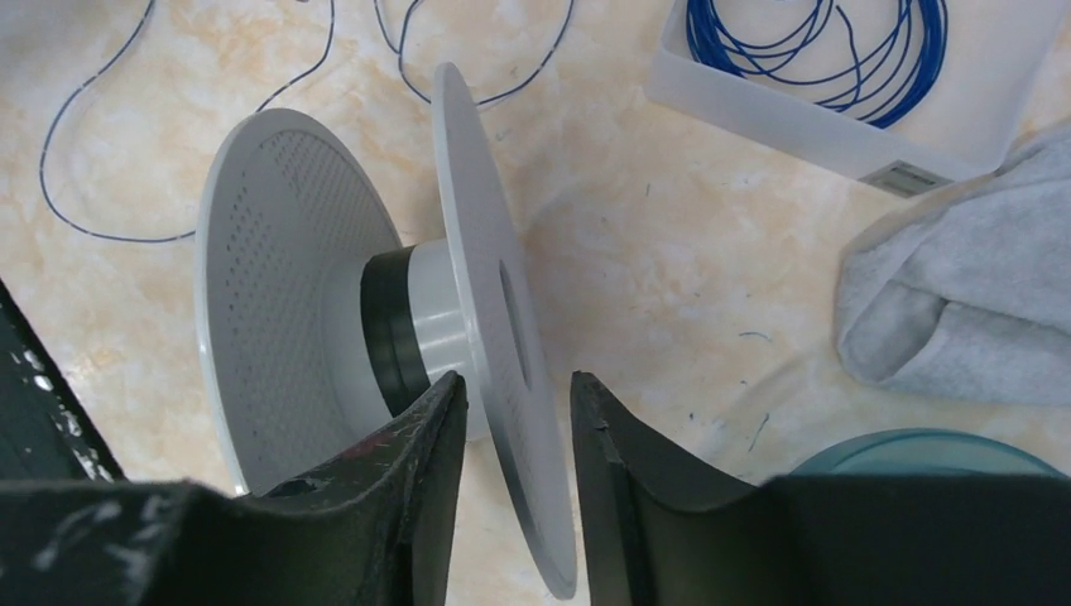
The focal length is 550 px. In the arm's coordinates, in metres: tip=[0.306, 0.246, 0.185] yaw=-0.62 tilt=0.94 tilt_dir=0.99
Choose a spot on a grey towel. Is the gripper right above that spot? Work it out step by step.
Grey towel: at (954, 293)
Where the gripper would land: (521, 382)
Error right in the picture ≈ 0.217 m
Error up in the picture ≈ 0.039 m
Picture right, in the arm's axes = (cos(yaw), sin(yaw)) = (cos(-0.62), sin(-0.62)) = (0.814, -0.581)
Picture up, in the arm's axes = (-sin(yaw), cos(yaw)) = (0.581, 0.814)
Move = error right × picture right + error up × picture up = 0.217 × (0.814, -0.581) + 0.039 × (0.581, 0.814) = (0.199, -0.094) m
Goal = tip + move = (0.306, 0.246) + (0.199, -0.094) = (0.505, 0.152) m
Distance to move = √(0.199² + (-0.094)²) = 0.220 m
Lined up (within 0.02 m)? 0.220 ≥ 0.02, so no
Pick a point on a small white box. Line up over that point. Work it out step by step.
Small white box: at (812, 129)
Where the gripper would land: (521, 382)
Error right in the picture ≈ 0.138 m
Error up in the picture ≈ 0.120 m
Picture right, in the arm's axes = (cos(yaw), sin(yaw)) = (cos(-0.62), sin(-0.62)) = (0.814, -0.581)
Picture up, in the arm's axes = (-sin(yaw), cos(yaw)) = (0.581, 0.814)
Move = error right × picture right + error up × picture up = 0.138 × (0.814, -0.581) + 0.120 × (0.581, 0.814) = (0.182, 0.018) m
Goal = tip + move = (0.306, 0.246) + (0.182, 0.018) = (0.488, 0.264) m
Distance to move = √(0.182² + 0.018²) = 0.183 m
Lined up before the move (within 0.02 m)? 0.183 ≥ 0.02, so no
